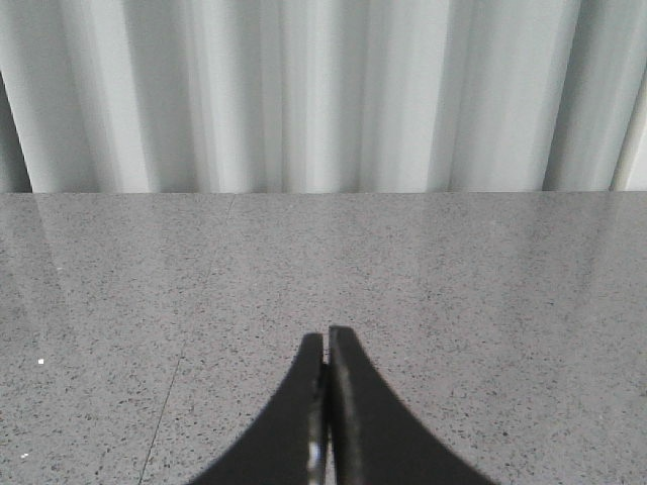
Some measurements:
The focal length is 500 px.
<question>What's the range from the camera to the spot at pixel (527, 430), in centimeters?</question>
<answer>Somewhere near 34.5 centimeters.</answer>
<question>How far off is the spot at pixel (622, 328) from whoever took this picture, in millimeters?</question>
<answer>Around 446 millimeters.</answer>
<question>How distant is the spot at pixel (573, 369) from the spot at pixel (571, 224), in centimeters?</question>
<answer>approx 28.5 centimeters</answer>
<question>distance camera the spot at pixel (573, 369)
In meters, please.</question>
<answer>That's 0.400 meters.</answer>
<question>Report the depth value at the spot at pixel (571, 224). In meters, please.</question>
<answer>Roughly 0.633 meters.</answer>
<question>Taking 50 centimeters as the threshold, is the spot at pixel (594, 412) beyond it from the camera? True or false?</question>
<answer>False</answer>
